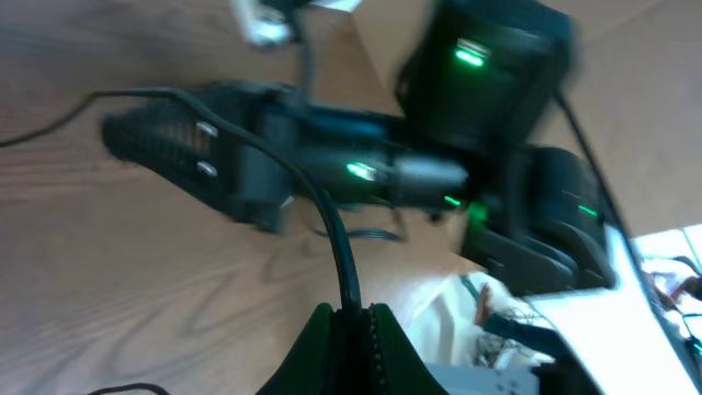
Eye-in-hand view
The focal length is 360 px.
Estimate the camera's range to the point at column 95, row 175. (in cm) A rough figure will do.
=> 47 cm
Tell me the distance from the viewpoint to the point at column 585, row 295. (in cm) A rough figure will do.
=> 18 cm
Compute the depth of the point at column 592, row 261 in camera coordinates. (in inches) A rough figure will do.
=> 7 in
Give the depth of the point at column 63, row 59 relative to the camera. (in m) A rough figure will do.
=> 0.48 m
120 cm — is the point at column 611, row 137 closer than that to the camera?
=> yes
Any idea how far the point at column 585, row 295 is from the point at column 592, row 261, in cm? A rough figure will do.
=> 3 cm
